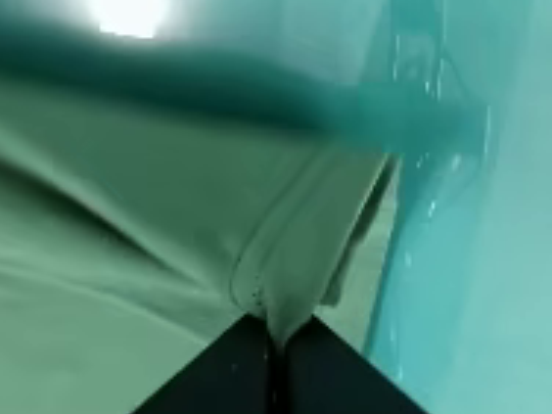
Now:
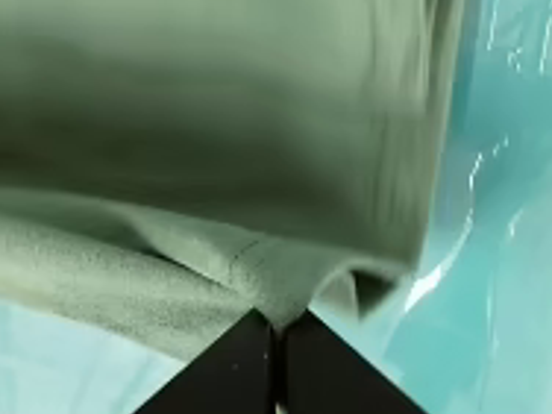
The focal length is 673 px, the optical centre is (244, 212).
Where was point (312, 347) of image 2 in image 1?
on the gripper
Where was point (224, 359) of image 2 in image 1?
on the gripper
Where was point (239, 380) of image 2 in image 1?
on the gripper
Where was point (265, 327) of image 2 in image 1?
on the gripper
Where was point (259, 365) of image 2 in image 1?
on the gripper
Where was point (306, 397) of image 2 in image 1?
on the gripper
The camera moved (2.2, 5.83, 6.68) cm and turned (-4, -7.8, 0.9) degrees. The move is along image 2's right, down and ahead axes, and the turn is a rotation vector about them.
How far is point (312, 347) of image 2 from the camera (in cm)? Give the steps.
Match in image 1: it moves with the camera, so can't triangulate
Estimated depth: about 13.4 cm
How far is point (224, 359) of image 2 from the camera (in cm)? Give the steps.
Match in image 1: it moves with the camera, so can't triangulate
Estimated depth: about 12.9 cm
